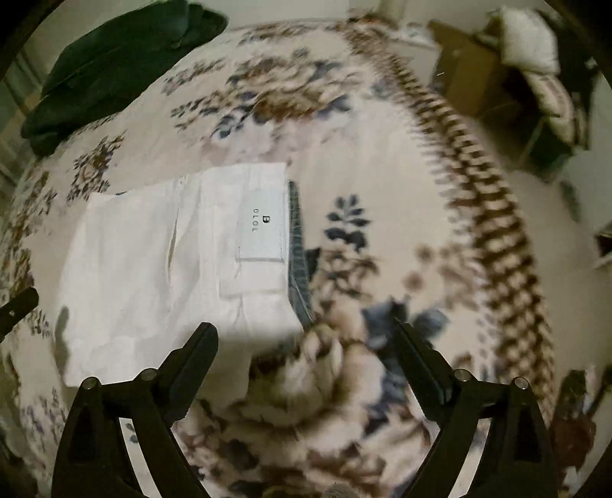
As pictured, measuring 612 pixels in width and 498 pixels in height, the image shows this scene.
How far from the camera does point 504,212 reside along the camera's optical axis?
0.959 feet

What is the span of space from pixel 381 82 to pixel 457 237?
1.459 feet

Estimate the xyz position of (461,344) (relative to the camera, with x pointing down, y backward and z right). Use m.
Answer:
(0.106, -0.236, 0.198)

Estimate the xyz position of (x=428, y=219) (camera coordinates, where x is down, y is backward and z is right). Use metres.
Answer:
(-0.057, -0.297, 0.174)

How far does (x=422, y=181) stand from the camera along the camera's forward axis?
0.323 meters

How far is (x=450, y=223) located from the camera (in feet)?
0.957

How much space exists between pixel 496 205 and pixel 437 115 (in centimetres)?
24.8

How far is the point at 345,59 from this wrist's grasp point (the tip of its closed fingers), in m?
0.742

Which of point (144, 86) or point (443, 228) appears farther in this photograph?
point (144, 86)

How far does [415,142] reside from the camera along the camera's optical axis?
356mm

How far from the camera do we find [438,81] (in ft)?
3.162

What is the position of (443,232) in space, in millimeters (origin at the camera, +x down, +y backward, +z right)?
(-39, -288, 193)

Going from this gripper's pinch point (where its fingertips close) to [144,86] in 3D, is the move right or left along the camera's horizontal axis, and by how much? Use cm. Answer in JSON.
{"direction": "left", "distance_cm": 50.8}

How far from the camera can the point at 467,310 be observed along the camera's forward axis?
250 millimetres

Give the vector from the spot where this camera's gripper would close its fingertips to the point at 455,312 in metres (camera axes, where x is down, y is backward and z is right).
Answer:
(0.029, -0.121, 0.190)

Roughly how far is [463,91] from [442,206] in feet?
4.548

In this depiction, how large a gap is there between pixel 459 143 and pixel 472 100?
129.6 cm

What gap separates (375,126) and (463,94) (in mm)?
1299

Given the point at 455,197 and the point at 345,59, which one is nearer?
the point at 455,197

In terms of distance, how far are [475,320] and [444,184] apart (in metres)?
0.213

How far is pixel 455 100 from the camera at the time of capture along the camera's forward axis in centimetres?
100.6

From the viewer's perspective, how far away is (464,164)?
0.334 metres

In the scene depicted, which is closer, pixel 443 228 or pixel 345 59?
pixel 443 228

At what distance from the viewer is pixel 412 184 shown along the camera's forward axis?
12.66 inches
